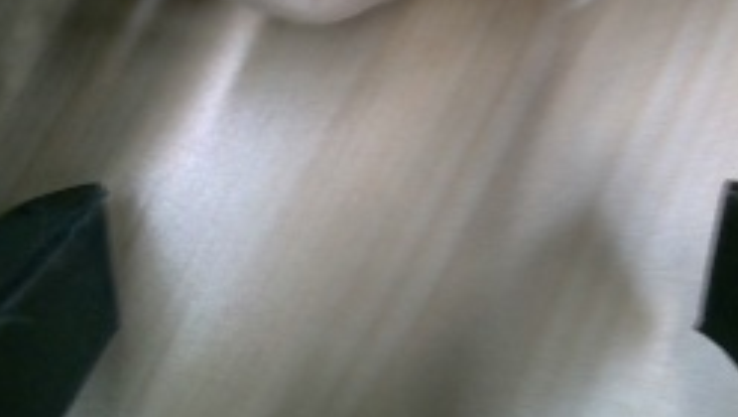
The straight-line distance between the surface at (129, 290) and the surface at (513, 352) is 6.1 centimeters.
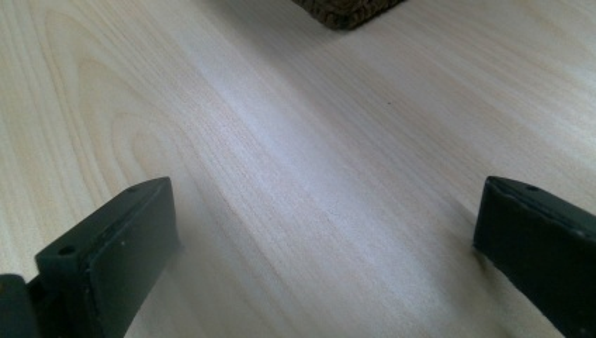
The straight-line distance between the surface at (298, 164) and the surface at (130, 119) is 8.2 centimeters.
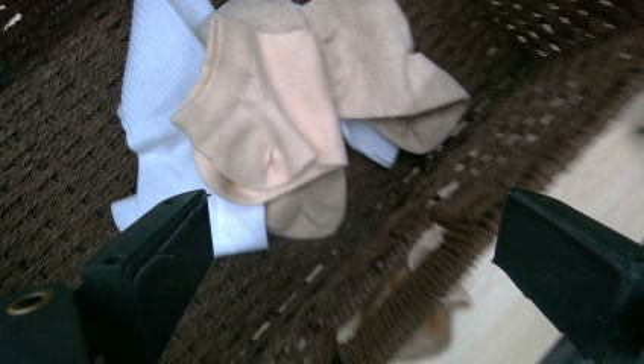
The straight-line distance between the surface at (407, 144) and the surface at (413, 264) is 9.4 centimeters.
